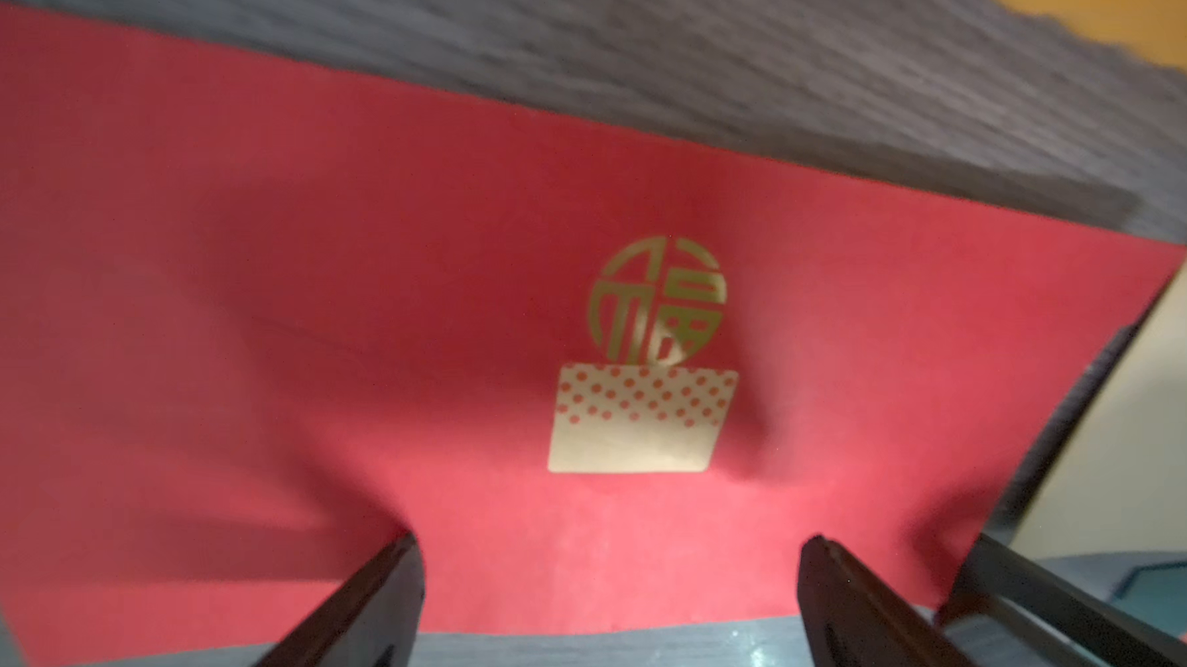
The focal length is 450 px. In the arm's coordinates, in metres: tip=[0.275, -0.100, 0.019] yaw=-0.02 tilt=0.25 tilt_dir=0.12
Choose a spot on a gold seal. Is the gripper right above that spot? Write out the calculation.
Gold seal: pixel (693, 286)
Going straight down, the gripper lands at: (593, 544)
Gap right in the image ≈ 0.019 m
Gap up in the image ≈ 0.058 m
Image right, in the arm's axes = (cos(yaw), sin(yaw)) = (cos(-0.02), sin(-0.02)) = (1.000, -0.020)
Image up, in the arm's axes = (-sin(yaw), cos(yaw)) = (0.020, 1.000)
Move = gap right * image right + gap up * image up = 0.019 * (1.000, -0.020) + 0.058 * (0.020, 1.000) = (0.020, 0.058) m
New position = tip + move = (0.275, -0.100) + (0.020, 0.058) = (0.295, -0.042) m
Length of the move = sqrt(0.020^2 + 0.058^2) = 0.061 m
Lined up (within 0.02 m)? 0.061 >= 0.02, so no
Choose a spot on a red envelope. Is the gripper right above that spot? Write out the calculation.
Red envelope: pixel (299, 292)
Going straight down, the gripper lands at: (593, 544)
Gap right in the image ≈ -0.044 m
Gap up in the image ≈ 0.061 m
Image right, in the arm's axes = (cos(yaw), sin(yaw)) = (cos(-0.02), sin(-0.02)) = (1.000, -0.020)
Image up, in the arm's axes = (-sin(yaw), cos(yaw)) = (0.020, 1.000)
Move = gap right * image right + gap up * image up = -0.044 * (1.000, -0.020) + 0.061 * (0.020, 1.000) = (-0.043, 0.062) m
New position = tip + move = (0.275, -0.100) + (-0.043, 0.062) = (0.232, -0.038) m
Length of the move = sqrt((-0.043)^2 + 0.062^2) = 0.075 m
Lined up (within 0.02 m)? 0.075 >= 0.02, so no
